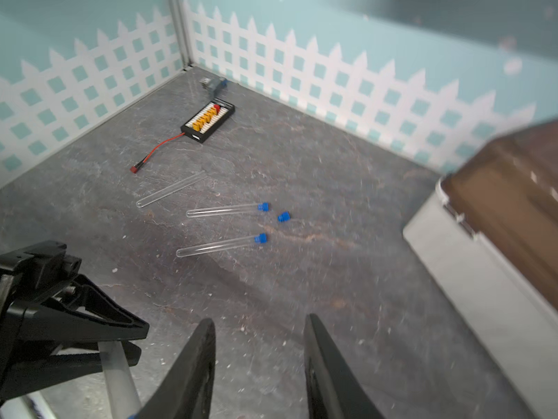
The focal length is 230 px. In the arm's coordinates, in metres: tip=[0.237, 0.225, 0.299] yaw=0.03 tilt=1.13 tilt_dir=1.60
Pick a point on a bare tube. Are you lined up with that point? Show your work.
Bare tube: at (197, 176)
Going straight down, the gripper lands at: (254, 381)
Offset right in the picture ≈ -0.129 m
Offset up in the picture ≈ 0.338 m
Picture right, in the arm's axes = (cos(yaw), sin(yaw)) = (cos(0.03), sin(0.03)) = (1.000, 0.030)
Picture up, in the arm's axes = (-sin(yaw), cos(yaw)) = (-0.030, 1.000)
Move = offset right × picture right + offset up × picture up = -0.129 × (1.000, 0.030) + 0.338 × (-0.030, 1.000) = (-0.139, 0.334) m
Target = tip + move = (0.237, 0.225) + (-0.139, 0.334) = (0.098, 0.559) m
Length of the move = √((-0.139)² + 0.334²) = 0.362 m
Lined up (within 0.02 m)? 0.362 ≥ 0.02, so no
